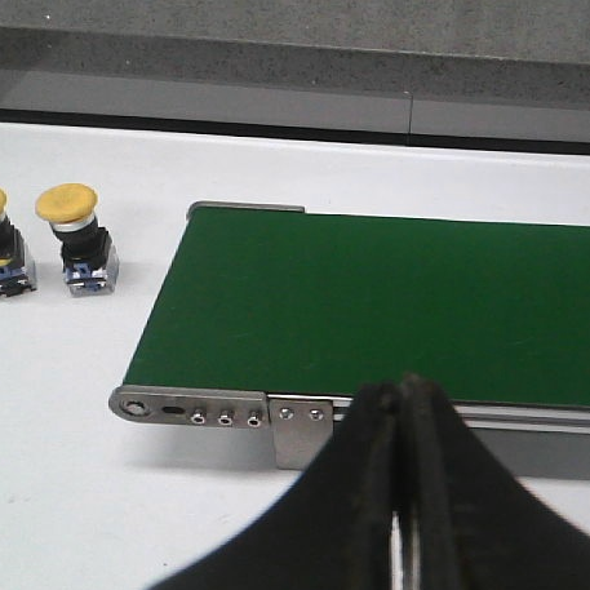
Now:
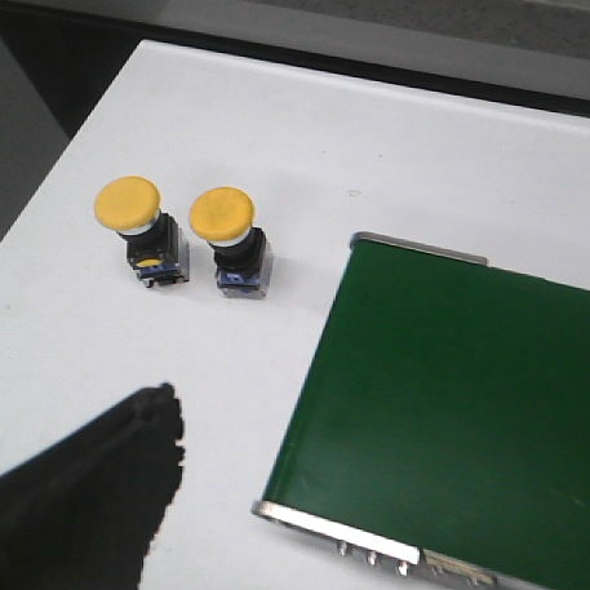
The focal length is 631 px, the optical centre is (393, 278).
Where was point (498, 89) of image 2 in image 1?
[310, 131]
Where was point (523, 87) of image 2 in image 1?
[329, 126]
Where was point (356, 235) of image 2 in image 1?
[193, 205]
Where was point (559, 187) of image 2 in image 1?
[367, 188]
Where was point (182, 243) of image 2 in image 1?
[29, 258]
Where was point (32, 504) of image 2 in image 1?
on the gripper
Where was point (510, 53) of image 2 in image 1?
[312, 96]
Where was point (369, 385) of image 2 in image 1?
[212, 298]
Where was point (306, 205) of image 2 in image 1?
[149, 221]
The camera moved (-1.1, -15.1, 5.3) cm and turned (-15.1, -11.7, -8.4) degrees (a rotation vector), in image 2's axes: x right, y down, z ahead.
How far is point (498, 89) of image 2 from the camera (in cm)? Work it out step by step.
Match in image 1: (310, 131)
Lens distortion: small
Without the rotation = (310, 131) rotated by (15.1, 11.7, 8.4) degrees = (476, -62)
Parallax in y = -62 - 89 = -151 px
Pixels from centre = -62 - 278 = -340 px
Depth = (focal length * move down - pixels from centre * move ahead) / parallax = (631 * (-15.1) - (-340) * 5.3) / (-151) = (-9528.1 - (-1802)) / (-151) = -7726.1 / (-151) = 51.2 cm
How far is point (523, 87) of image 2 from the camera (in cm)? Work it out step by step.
Match in image 1: (329, 126)
Lens distortion: small
Without the rotation = (329, 126) rotated by (15.1, 11.7, 8.4) degrees = (498, -67)
Parallax in y = -67 - 87 = -154 px
Pixels from centre = -67 - 278 = -345 px
Depth = (focal length * move down - pixels from centre * move ahead) / parallax = (631 * (-15.1) - (-345) * 5.3) / (-154) = (-9528.1 - (-1828.5)) / (-154) = -7699.6 / (-154) = 50.0 cm
